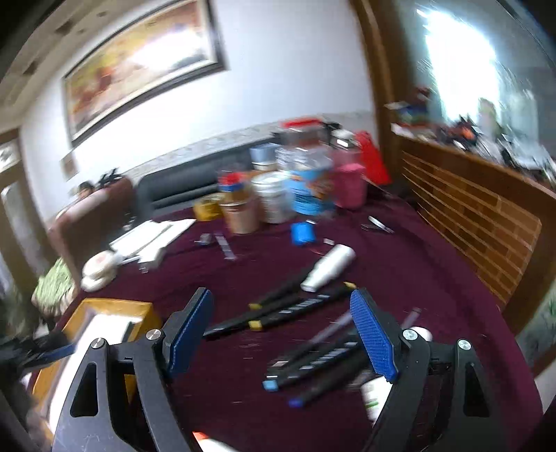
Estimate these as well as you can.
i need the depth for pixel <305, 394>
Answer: About 17 cm
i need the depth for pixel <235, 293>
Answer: About 34 cm
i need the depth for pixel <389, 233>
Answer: About 39 cm
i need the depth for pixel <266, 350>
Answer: About 24 cm
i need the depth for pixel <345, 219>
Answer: About 46 cm
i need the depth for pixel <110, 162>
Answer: About 154 cm
